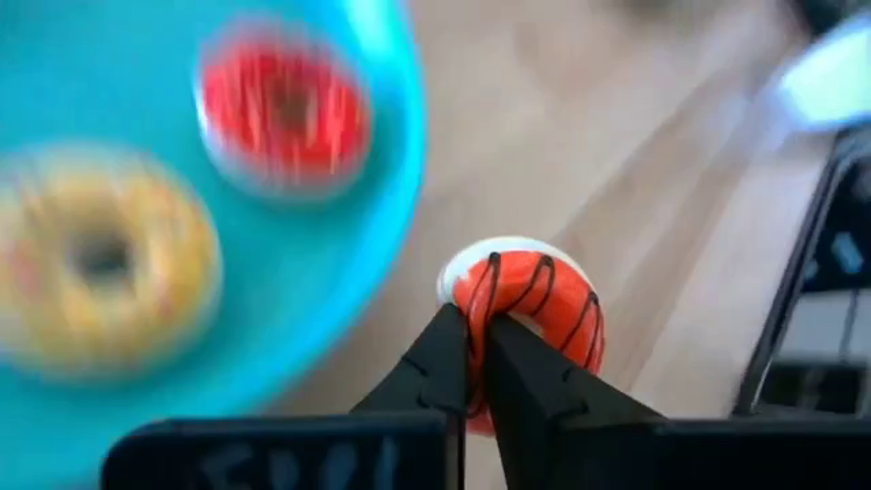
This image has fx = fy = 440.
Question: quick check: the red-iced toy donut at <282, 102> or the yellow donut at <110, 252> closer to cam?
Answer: The yellow donut.

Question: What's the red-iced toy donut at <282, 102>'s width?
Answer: 48 mm.

